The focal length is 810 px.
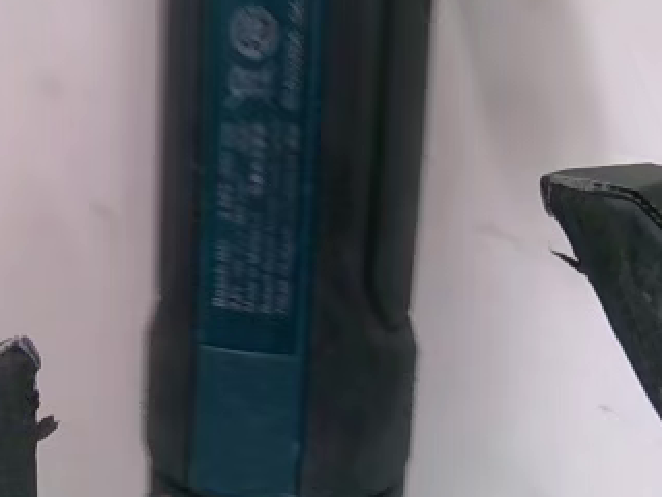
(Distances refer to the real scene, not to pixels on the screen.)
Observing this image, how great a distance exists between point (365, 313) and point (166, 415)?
30 mm

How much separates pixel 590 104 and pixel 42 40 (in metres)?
0.094

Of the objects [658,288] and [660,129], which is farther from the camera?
[660,129]

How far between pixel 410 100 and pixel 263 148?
2.0 cm

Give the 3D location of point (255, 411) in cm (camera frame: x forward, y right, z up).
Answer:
(10.9, -1.0, -2.1)

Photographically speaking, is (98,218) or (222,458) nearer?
(222,458)

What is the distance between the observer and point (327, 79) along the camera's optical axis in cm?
10.2

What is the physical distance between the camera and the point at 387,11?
0.104 meters

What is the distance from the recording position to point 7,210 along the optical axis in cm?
15.4

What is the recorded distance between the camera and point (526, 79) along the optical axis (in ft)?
0.417

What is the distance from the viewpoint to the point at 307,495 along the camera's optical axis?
0.365 feet

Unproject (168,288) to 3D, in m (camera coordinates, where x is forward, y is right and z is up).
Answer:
(0.113, -0.023, -0.006)

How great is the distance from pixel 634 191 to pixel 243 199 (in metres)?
0.045

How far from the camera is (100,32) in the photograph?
14.3 centimetres

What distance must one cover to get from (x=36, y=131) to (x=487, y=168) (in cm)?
8.2

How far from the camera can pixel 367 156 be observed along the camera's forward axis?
4.17 inches

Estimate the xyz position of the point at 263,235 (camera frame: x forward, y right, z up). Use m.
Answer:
(0.106, -0.009, 0.002)

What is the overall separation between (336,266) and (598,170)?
3.3 cm

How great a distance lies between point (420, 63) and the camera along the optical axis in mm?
109

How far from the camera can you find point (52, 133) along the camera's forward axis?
0.149m
